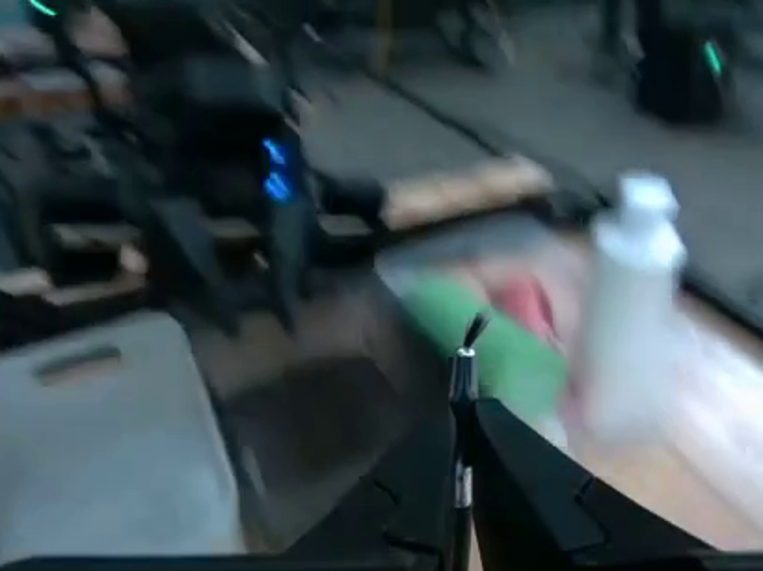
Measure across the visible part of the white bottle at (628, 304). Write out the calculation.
Actual size: about 4.8 cm
Edge pixels: (587, 299), (672, 311)
Apparent size = sqrt((672 - 587)^2 + (311 - 299)^2) = 86 px
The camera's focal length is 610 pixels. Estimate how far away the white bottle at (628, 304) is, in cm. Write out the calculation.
Distance from the camera = focal length * actual size / apparent size = 610 * 4.8 / 86 = 34.0 cm
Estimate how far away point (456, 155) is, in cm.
299.4
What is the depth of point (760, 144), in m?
3.004
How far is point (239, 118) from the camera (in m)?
0.312
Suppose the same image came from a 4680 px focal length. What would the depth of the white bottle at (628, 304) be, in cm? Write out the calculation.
Distance from the camera = focal length * actual size / apparent size = 4680 * 4.8 / 86 = 261.2 cm
